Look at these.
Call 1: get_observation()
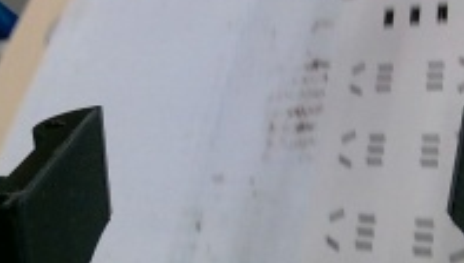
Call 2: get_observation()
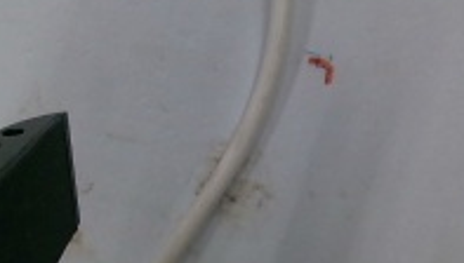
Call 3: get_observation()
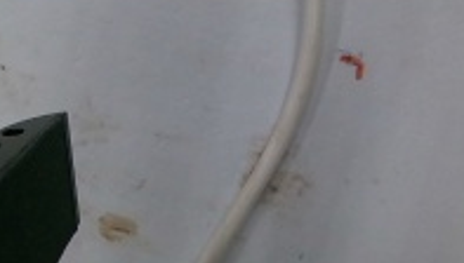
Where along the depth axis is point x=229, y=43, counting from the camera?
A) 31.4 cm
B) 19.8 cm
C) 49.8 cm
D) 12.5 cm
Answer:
B
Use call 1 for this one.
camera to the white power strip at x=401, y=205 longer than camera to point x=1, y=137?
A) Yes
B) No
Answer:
B
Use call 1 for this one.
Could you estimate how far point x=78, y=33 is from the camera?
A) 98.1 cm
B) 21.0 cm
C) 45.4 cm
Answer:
C
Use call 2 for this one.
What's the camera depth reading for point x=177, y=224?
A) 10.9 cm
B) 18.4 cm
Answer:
B
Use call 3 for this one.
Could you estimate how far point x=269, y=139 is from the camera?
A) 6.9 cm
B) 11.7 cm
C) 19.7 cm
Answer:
C
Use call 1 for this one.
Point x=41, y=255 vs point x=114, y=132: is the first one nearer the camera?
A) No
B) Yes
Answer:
B
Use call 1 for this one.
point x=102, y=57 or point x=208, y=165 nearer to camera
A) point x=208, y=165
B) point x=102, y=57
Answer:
A
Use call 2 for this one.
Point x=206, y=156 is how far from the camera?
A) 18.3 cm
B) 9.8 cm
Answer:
A
